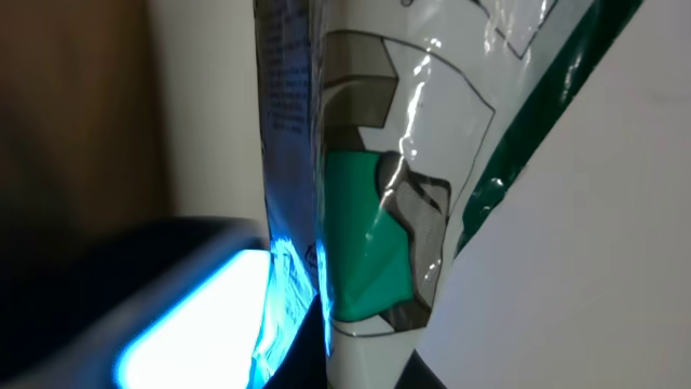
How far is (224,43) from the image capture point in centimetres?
24.1

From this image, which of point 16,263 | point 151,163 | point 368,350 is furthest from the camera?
point 151,163

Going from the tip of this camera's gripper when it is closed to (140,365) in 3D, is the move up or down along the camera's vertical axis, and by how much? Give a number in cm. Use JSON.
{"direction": "down", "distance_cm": 2.6}

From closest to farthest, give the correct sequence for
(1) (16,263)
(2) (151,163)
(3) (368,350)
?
(3) (368,350) → (1) (16,263) → (2) (151,163)

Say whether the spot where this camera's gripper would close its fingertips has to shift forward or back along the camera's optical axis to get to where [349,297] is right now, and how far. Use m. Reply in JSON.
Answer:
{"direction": "back", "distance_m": 0.031}

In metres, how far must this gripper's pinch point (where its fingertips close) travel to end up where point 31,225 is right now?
0.146

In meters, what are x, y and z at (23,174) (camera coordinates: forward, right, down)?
(0.147, -0.135, -0.008)

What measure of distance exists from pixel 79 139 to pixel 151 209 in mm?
62

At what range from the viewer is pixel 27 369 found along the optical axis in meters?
0.098

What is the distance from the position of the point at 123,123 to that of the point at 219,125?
5.9 cm

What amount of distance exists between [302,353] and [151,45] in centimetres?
23.5

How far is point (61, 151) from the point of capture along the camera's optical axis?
16.4cm

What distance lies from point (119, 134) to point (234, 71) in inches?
3.36

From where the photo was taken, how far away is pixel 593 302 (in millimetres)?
222

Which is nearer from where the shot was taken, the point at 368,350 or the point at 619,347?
the point at 368,350

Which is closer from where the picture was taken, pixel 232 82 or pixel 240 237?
pixel 240 237

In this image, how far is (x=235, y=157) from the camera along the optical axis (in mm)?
246

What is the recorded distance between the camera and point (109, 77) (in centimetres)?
19.2

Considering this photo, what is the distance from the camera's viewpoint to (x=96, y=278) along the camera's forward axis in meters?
0.144

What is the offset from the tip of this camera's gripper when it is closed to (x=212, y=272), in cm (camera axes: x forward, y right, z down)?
(5.4, -5.5, -0.1)

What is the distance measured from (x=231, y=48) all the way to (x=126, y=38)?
63mm

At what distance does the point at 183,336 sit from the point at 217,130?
0.148m

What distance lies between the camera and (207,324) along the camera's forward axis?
147 mm

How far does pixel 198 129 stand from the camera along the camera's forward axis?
242 millimetres

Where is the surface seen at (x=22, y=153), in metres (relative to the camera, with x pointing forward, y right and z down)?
(0.147, -0.135, -0.016)

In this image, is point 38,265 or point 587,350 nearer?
point 38,265

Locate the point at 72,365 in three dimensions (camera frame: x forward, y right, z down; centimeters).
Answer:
(10.4, -8.0, 5.2)
